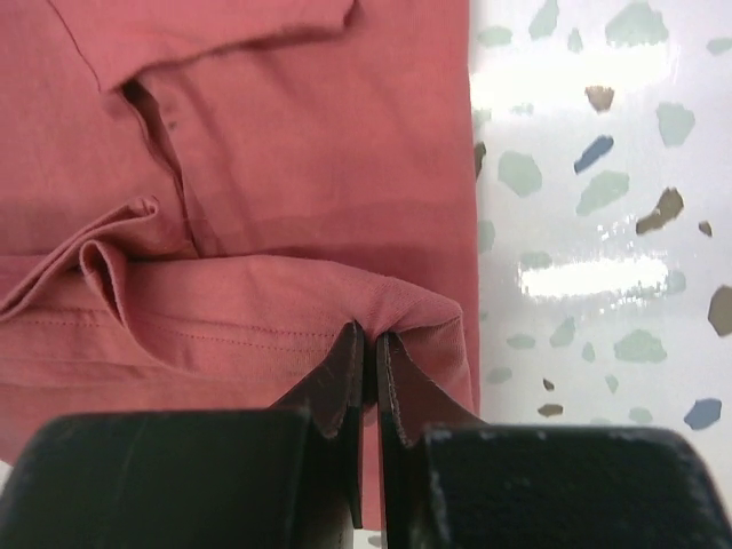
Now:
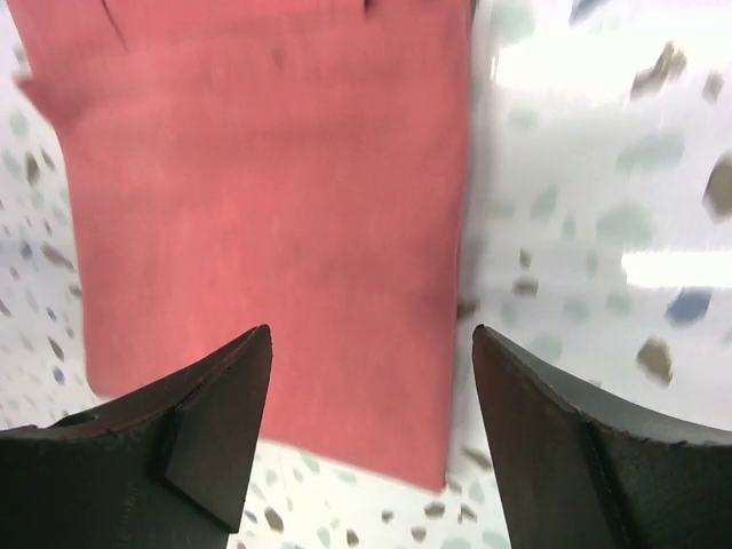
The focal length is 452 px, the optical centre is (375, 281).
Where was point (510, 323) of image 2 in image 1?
hidden
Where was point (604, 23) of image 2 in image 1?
[606, 175]
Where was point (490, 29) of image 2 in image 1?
[498, 179]
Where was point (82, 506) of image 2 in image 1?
on the gripper
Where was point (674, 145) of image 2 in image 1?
[677, 277]
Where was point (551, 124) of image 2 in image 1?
[565, 263]
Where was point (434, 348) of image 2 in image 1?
hidden
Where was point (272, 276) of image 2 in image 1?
hidden
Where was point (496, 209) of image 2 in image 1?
[517, 341]
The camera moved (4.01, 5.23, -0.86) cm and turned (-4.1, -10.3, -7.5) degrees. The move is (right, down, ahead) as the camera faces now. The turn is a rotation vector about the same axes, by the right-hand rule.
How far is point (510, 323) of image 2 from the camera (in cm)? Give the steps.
Match in image 1: hidden, so can't triangulate
Depth by eye ≈ 20.0 cm
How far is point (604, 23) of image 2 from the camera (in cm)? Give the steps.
Match in image 1: (606, 175)
Lens distortion: small
With the camera's turn undone = (606, 175) rotated by (4.1, 10.3, 7.5) degrees = (743, 166)
Parallax in y = 166 - 23 = 143 px
Pixels from centre = 166 - 281 = -115 px
Depth = (focal length * move down - pixels from centre * move ahead) / parallax = (452 * 5.23 - (-115) * (-0.86)) / 143 = (2363.96 - 98.9) / 143 = 2265.06 / 143 = 15.8 cm
